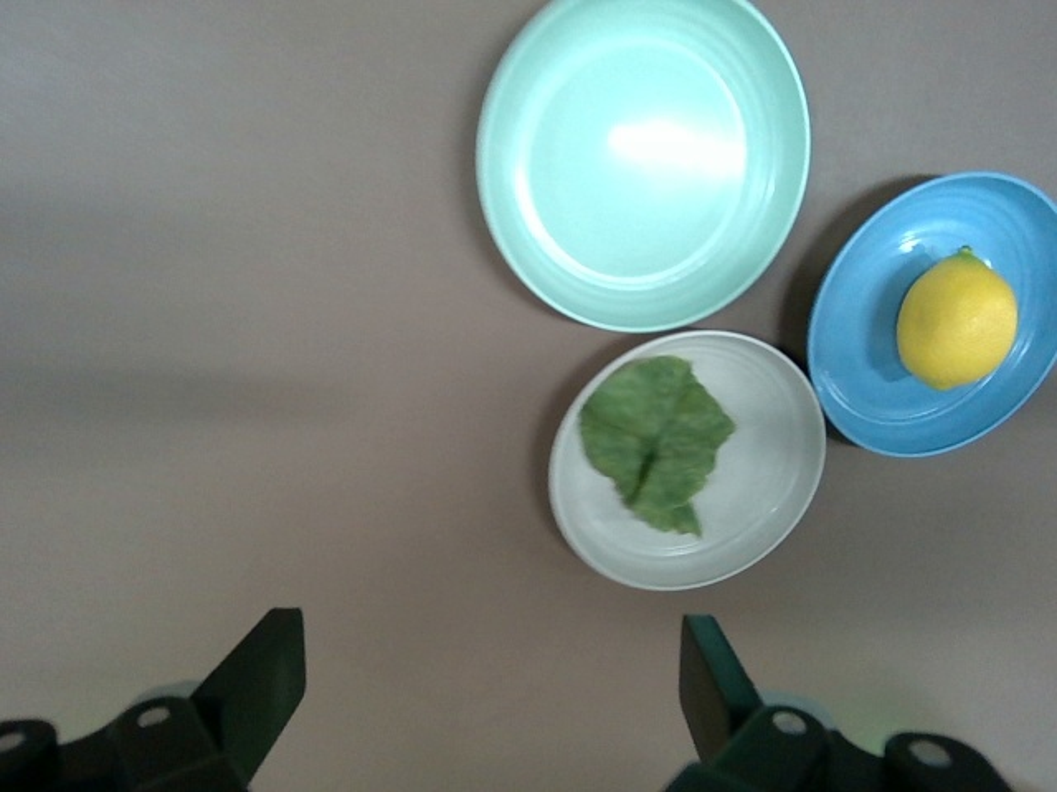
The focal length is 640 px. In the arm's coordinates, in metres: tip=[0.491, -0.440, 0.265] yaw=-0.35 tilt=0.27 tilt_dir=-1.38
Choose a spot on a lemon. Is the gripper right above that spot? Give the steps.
Lemon: at (955, 325)
Going straight down, the gripper lands at: (458, 368)
Error right in the picture ~ 0.305 m
Error up in the picture ~ 0.028 m
Picture right, in the arm's axes = (cos(yaw), sin(yaw)) = (cos(-0.35), sin(-0.35)) = (0.939, -0.343)
Picture up, in the arm's axes = (-sin(yaw), cos(yaw)) = (0.343, 0.939)
Move = error right * picture right + error up * picture up = 0.305 * (0.939, -0.343) + 0.028 * (0.343, 0.939) = (0.296, -0.078) m
New position = tip + move = (0.491, -0.440) + (0.296, -0.078) = (0.787, -0.518) m
Distance to move = sqrt(0.296**2 + (-0.078)**2) = 0.306 m
Lined up (within 0.02 m)? 0.306 >= 0.02, so no
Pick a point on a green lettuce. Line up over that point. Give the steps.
Green lettuce: at (654, 429)
Going straight down, the gripper lands at: (458, 368)
Error right in the picture ~ 0.129 m
Error up in the picture ~ -0.044 m
Picture right, in the arm's axes = (cos(yaw), sin(yaw)) = (cos(-0.35), sin(-0.35)) = (0.939, -0.343)
Picture up, in the arm's axes = (-sin(yaw), cos(yaw)) = (0.343, 0.939)
Move = error right * picture right + error up * picture up = 0.129 * (0.939, -0.343) + (-0.044) * (0.343, 0.939) = (0.106, -0.086) m
New position = tip + move = (0.491, -0.440) + (0.106, -0.086) = (0.597, -0.526) m
Distance to move = sqrt(0.106**2 + (-0.086)**2) = 0.136 m
Lined up to begin with (within 0.02 m)? 0.136 >= 0.02, so no
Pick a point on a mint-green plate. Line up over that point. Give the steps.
Mint-green plate: at (644, 132)
Going straight down, the gripper lands at: (458, 368)
Error right in the picture ~ 0.117 m
Error up in the picture ~ 0.143 m
Picture right, in the arm's axes = (cos(yaw), sin(yaw)) = (cos(-0.35), sin(-0.35)) = (0.939, -0.343)
Picture up, in the arm's axes = (-sin(yaw), cos(yaw)) = (0.343, 0.939)
Move = error right * picture right + error up * picture up = 0.117 * (0.939, -0.343) + 0.143 * (0.343, 0.939) = (0.159, 0.094) m
New position = tip + move = (0.491, -0.440) + (0.159, 0.094) = (0.650, -0.346) m
Distance to move = sqrt(0.159**2 + 0.094**2) = 0.185 m
Lined up to begin with (within 0.02 m)? 0.185 >= 0.02, so no
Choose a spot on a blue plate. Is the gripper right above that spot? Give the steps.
Blue plate: at (993, 213)
Going straight down, the gripper lands at: (458, 368)
Error right in the picture ~ 0.353 m
Error up in the picture ~ 0.093 m
Picture right, in the arm's axes = (cos(yaw), sin(yaw)) = (cos(-0.35), sin(-0.35)) = (0.939, -0.343)
Picture up, in the arm's axes = (-sin(yaw), cos(yaw)) = (0.343, 0.939)
Move = error right * picture right + error up * picture up = 0.353 * (0.939, -0.343) + 0.093 * (0.343, 0.939) = (0.363, -0.034) m
New position = tip + move = (0.491, -0.440) + (0.363, -0.034) = (0.854, -0.474) m
Distance to move = sqrt(0.363**2 + (-0.034)**2) = 0.365 m
Lined up (within 0.02 m)? 0.365 >= 0.02, so no
